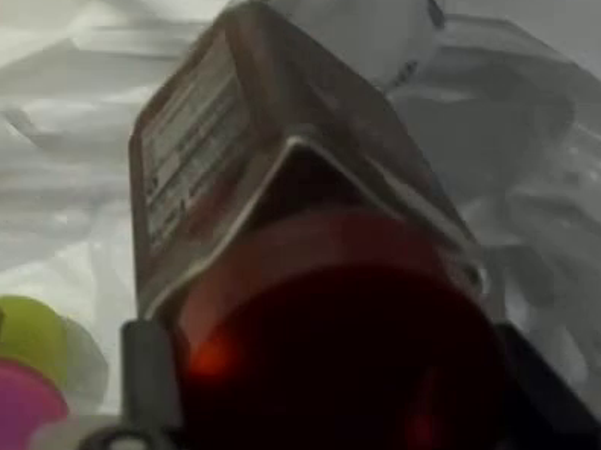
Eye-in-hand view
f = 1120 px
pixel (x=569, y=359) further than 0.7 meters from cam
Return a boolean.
false

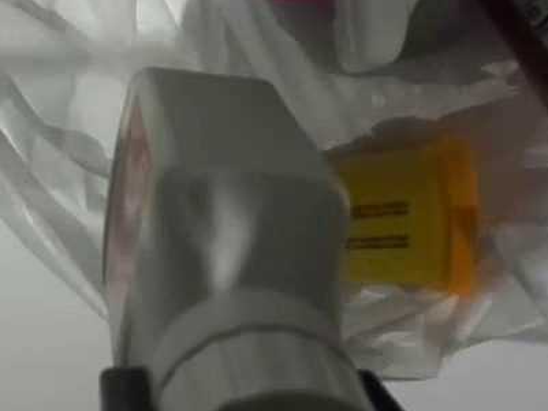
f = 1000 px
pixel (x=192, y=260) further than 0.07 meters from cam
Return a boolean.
true

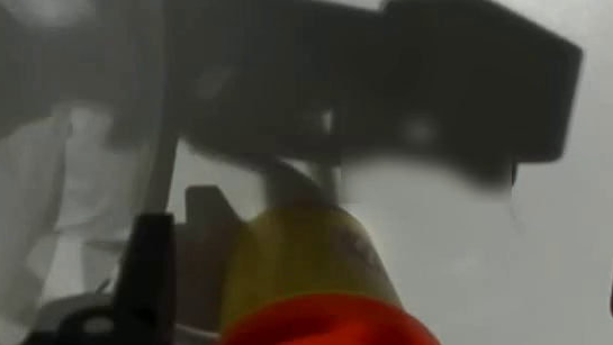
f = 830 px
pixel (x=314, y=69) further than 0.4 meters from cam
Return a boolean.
false

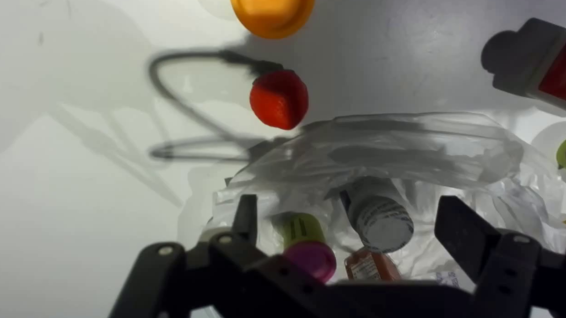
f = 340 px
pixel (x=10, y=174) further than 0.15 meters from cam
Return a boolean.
true

